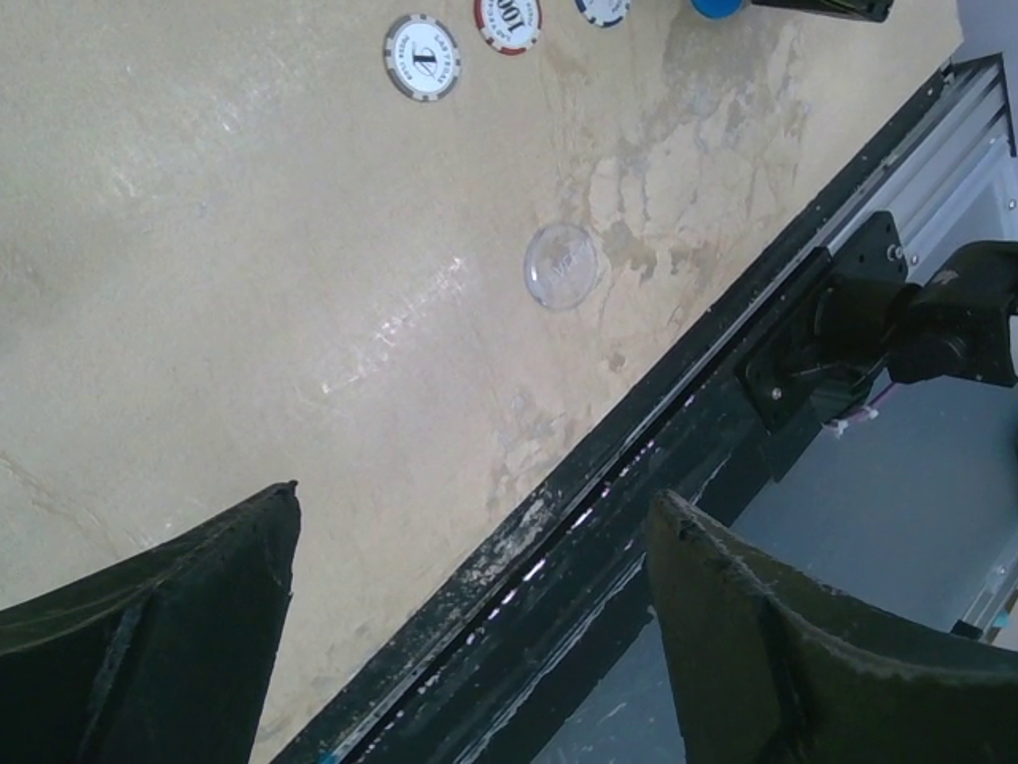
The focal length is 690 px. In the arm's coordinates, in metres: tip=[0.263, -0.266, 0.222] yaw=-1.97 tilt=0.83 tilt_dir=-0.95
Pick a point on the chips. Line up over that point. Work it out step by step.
Chips: pixel (423, 56)
Spot straight below the gripper: (268, 376)
Error right in the picture ~ 0.078 m
Error up in the picture ~ 0.154 m
Picture right, in the arm's axes = (cos(yaw), sin(yaw)) = (cos(-1.97), sin(-1.97)) = (-0.389, -0.921)
Picture up, in the arm's axes = (-sin(yaw), cos(yaw)) = (0.921, -0.389)
Move = error right * picture right + error up * picture up = 0.078 * (-0.389, -0.921) + 0.154 * (0.921, -0.389) = (0.111, -0.132) m
New position = tip + move = (0.263, -0.266) + (0.111, -0.132) = (0.374, -0.398) m
Length of the move = sqrt(0.111**2 + (-0.132)**2) = 0.172 m
Already lined up (within 0.02 m)? 0.172 >= 0.02, so no
